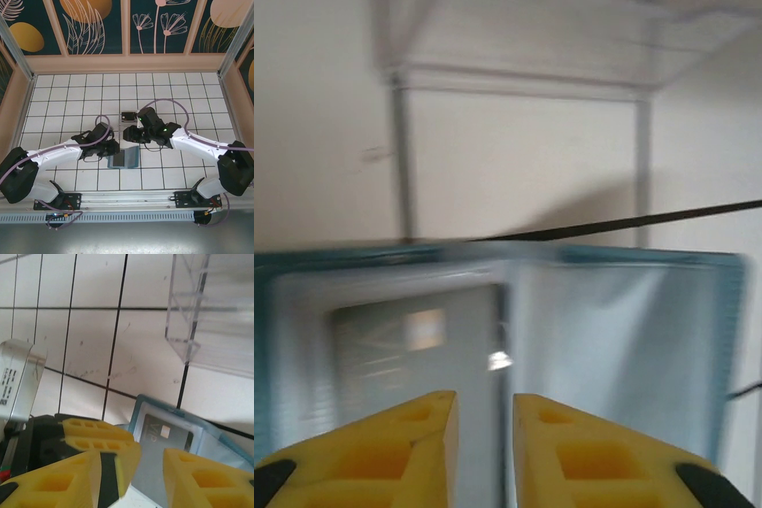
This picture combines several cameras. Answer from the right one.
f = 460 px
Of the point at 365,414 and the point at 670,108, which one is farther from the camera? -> The point at 670,108, by depth.
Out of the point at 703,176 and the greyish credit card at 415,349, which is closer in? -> The greyish credit card at 415,349 is nearer.
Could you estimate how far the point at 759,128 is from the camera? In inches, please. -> It's roughly 8.8 in from the lens.
